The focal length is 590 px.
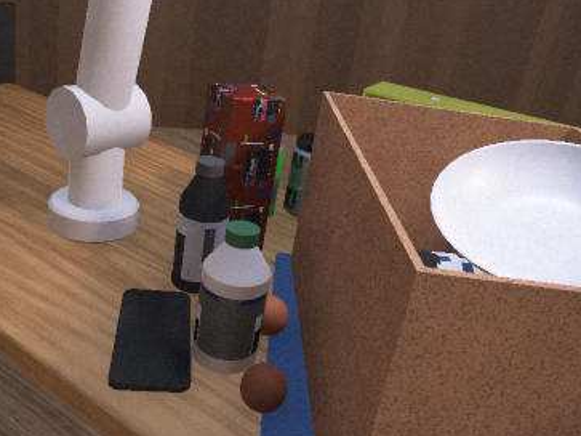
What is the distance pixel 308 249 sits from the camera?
2.084 feet

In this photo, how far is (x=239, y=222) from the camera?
524 mm

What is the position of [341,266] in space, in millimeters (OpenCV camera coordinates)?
(40, 38, 470)

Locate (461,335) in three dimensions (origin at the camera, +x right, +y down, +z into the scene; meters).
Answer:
(0.090, 0.061, 0.322)

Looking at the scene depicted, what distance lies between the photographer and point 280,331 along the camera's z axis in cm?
59.2

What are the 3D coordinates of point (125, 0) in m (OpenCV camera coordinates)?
(-0.172, -0.227, 0.591)

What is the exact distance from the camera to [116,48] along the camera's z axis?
2.022 feet

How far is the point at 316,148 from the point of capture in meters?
0.665

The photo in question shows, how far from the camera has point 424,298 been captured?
1.021 feet

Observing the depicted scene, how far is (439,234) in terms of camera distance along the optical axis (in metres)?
0.747

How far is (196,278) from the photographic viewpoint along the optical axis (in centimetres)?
64.0

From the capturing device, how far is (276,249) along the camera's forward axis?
0.777m
